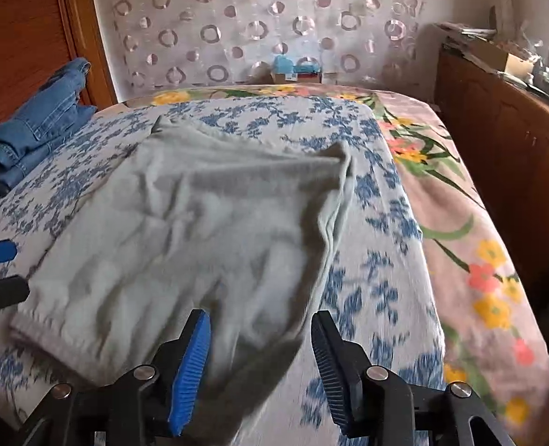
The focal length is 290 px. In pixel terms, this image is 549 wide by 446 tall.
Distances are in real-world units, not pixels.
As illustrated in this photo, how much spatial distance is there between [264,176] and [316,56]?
197.3 cm

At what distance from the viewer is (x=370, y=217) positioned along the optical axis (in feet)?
0.726

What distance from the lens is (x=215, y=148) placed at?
308 millimetres

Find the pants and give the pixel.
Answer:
(187,227)

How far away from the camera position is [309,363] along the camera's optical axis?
0.148m

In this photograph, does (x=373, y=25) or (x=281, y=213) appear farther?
(x=373, y=25)

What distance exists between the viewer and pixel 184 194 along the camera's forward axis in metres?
0.247

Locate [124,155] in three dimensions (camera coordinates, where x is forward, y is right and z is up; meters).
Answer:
(0.334, -0.180, 0.087)

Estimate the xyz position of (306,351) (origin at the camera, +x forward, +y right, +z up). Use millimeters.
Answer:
(152, 18, -68)

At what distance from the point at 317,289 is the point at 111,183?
0.217 metres

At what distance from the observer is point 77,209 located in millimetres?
254

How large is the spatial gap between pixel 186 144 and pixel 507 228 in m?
1.493

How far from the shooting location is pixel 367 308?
0.165 metres

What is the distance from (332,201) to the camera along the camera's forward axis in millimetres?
232

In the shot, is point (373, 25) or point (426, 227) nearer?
point (426, 227)

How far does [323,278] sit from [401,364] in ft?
0.226

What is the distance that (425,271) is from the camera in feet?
0.594

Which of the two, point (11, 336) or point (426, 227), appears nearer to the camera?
point (11, 336)
